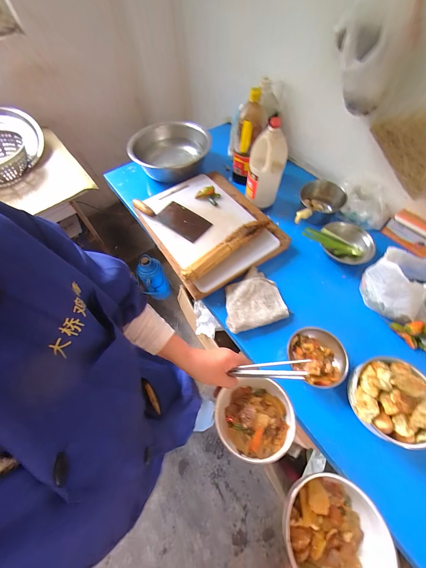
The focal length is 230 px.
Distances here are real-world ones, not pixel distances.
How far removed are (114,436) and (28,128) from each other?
1469 mm

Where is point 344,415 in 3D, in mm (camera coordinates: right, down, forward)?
(330, 329, 565)

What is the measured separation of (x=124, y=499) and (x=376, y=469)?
0.602m

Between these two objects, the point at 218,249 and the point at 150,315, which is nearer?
the point at 150,315

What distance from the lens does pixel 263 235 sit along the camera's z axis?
2.340 ft

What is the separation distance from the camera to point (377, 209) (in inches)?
31.33

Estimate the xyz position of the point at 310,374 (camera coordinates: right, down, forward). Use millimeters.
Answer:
(233, 215, 537)

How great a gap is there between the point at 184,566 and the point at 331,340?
1.131 meters

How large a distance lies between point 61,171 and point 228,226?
0.919 meters

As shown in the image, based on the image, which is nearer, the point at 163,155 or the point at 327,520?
the point at 327,520

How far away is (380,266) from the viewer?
616mm

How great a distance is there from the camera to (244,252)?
691 mm

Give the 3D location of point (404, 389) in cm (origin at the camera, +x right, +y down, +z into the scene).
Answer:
(39.6, 21.9, 46.6)

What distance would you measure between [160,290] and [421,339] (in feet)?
3.731

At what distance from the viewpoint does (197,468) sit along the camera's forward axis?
106.9 centimetres

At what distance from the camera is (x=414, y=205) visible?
2.306 ft

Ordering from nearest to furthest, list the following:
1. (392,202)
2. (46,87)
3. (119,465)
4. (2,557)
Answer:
1. (2,557)
2. (119,465)
3. (392,202)
4. (46,87)

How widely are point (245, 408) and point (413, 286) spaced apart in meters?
0.522

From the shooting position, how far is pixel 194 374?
41.9cm

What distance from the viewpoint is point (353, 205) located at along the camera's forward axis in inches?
32.82

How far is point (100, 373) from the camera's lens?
0.798 feet

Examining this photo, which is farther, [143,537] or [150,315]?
[143,537]

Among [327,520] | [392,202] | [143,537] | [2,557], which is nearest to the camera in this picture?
[2,557]
